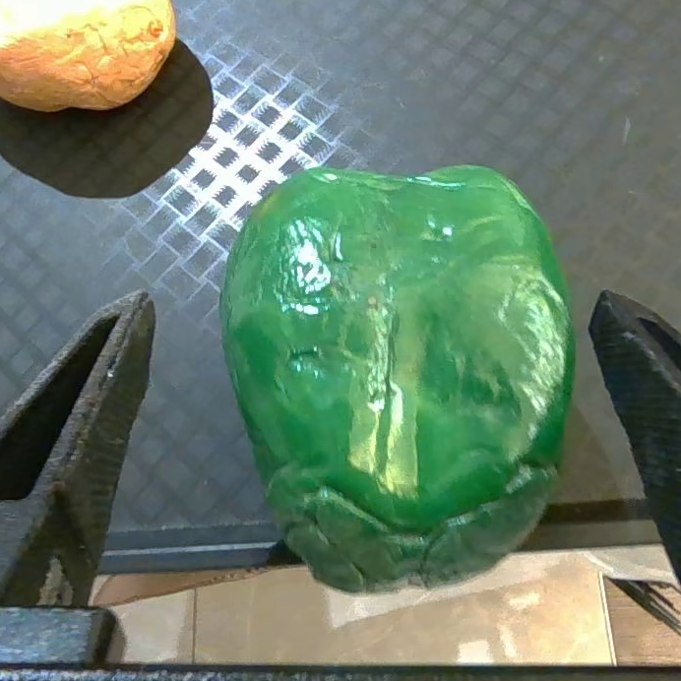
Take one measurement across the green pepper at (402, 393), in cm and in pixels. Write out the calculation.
Physical span ≈ 8.3 cm
Opposite edges: (383, 174), (419, 585)
Span in the image = √((419 − 383)² + (585 − 174)²) = 413 px
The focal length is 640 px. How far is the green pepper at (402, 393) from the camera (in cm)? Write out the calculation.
Depth = focal length × physical span / span in the image = 640 × 8.3 / 413 = 12.9 cm
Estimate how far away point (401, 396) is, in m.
0.12
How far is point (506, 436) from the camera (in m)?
0.11
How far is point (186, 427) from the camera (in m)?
0.19
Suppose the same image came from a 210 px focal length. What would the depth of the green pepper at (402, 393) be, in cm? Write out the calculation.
Depth = focal length × physical span / span in the image = 210 × 8.3 / 413 = 4.2 cm
